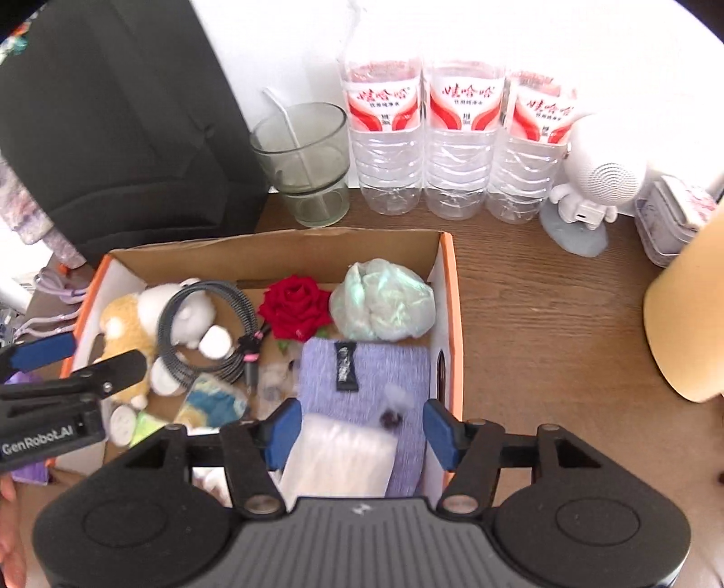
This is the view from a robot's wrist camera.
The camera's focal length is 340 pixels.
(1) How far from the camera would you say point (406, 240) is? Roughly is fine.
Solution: roughly 9 inches
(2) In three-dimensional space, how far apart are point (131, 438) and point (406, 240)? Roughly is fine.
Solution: roughly 12 inches
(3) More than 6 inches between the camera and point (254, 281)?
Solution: yes
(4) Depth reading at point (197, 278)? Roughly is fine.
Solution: roughly 11 inches
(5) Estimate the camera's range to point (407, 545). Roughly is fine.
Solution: roughly 2 inches
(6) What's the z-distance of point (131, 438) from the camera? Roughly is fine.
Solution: roughly 10 inches
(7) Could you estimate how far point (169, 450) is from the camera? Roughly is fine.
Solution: roughly 3 inches
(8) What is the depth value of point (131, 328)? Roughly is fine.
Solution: roughly 10 inches
